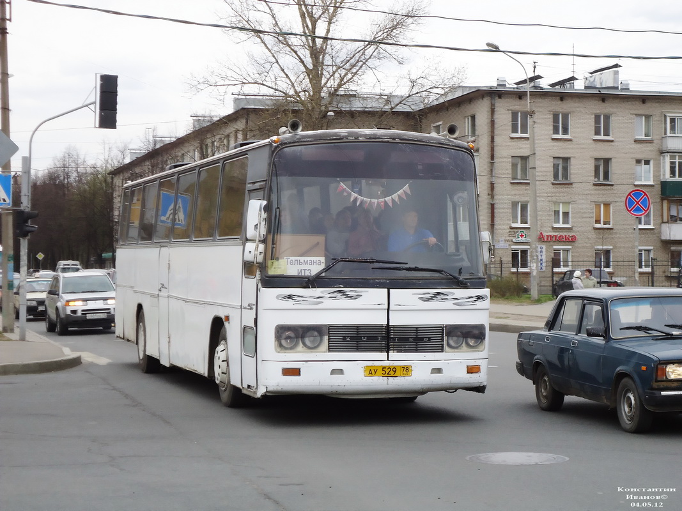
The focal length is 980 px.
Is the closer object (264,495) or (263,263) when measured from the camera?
(264,495)

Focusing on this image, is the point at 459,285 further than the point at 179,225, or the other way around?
the point at 179,225

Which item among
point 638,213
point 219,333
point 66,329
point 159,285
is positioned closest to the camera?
point 219,333

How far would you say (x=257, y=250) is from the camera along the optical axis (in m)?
9.96

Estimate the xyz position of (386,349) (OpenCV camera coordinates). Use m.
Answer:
(0.47, 0.96, 10.09)

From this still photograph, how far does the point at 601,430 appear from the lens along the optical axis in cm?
987

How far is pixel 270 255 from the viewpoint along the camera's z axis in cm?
1003

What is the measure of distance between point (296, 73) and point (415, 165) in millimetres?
37160

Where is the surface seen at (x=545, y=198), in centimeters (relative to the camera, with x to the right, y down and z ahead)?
(1342, -371, 6431)

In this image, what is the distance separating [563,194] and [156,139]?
1310 inches

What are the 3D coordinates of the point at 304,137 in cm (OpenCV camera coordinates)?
(-39, -126, 1041)

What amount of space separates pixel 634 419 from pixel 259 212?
4199mm

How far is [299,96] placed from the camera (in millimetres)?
46438

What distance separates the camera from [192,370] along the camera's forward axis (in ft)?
42.6

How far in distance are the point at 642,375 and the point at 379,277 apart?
276 centimetres

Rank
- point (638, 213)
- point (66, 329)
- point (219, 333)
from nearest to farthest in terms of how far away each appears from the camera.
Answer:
point (219, 333) < point (638, 213) < point (66, 329)

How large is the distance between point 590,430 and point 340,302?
2826 millimetres

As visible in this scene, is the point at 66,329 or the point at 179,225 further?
the point at 66,329

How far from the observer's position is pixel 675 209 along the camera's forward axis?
6712cm

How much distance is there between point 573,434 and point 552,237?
5540 cm

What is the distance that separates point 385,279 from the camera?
400 inches

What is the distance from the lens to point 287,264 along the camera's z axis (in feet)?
32.9

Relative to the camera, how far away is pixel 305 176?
33.8 ft
